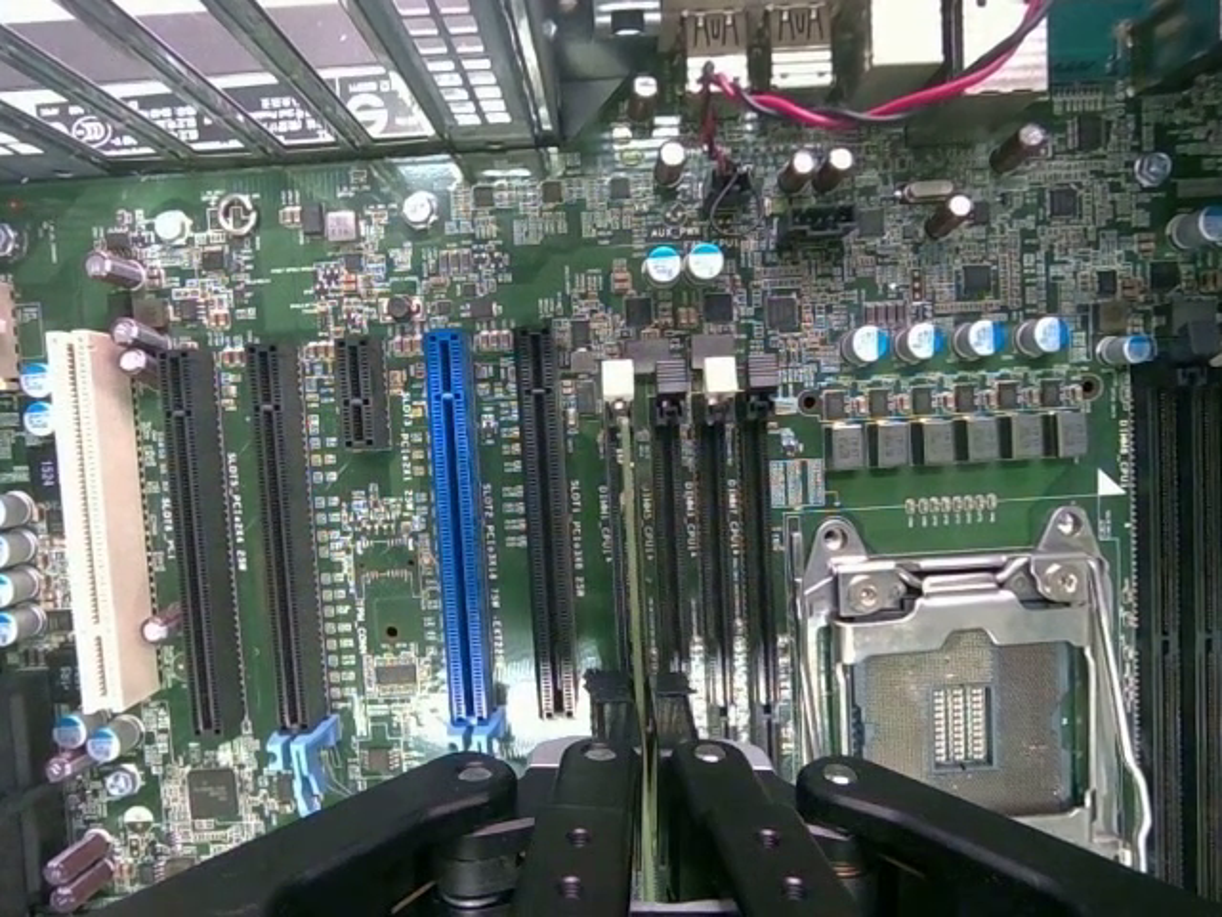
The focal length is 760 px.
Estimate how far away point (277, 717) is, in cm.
18.1
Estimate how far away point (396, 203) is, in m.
0.17
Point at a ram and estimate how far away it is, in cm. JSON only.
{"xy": [632, 574], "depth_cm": 17.5}
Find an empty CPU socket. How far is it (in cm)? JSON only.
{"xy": [957, 705], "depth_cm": 17.7}
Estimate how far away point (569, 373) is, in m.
0.18
